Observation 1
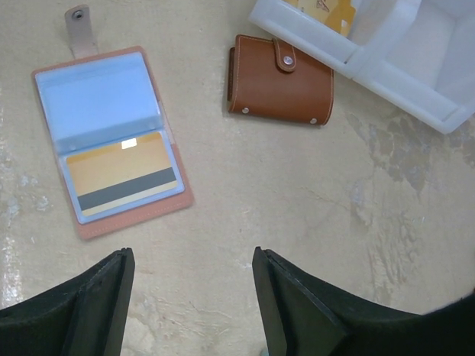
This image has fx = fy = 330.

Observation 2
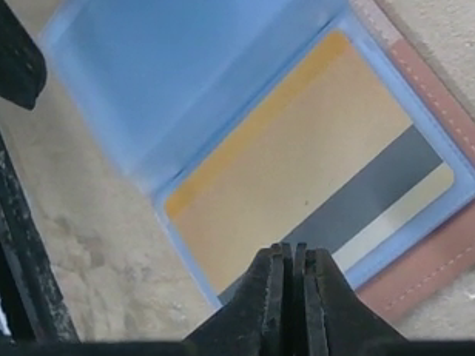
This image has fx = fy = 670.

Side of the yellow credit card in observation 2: right.
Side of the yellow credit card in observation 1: left.
